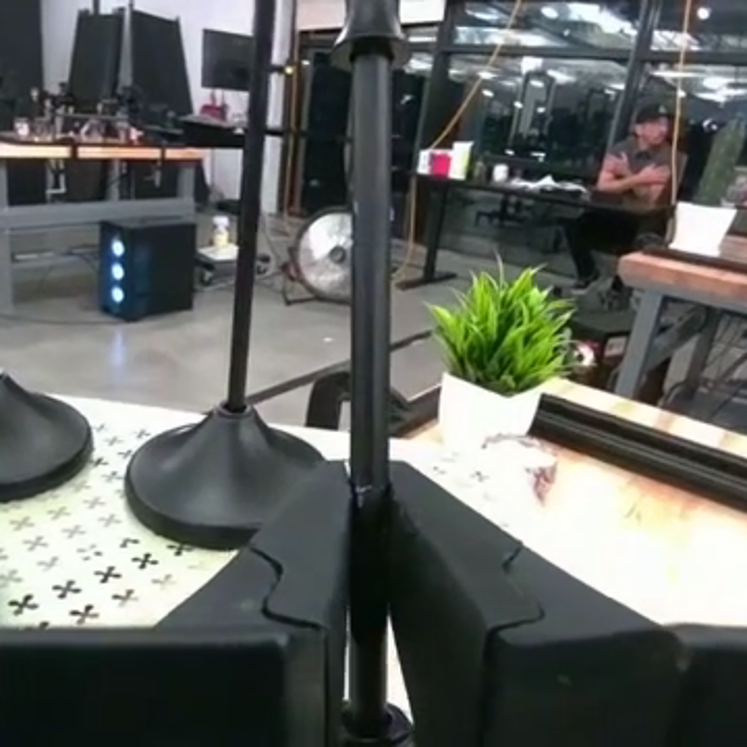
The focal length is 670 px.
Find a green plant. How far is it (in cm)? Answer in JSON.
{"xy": [501, 333], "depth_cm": 56.5}
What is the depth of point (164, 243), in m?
3.370
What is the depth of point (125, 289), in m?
3.361
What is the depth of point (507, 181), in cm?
381.6
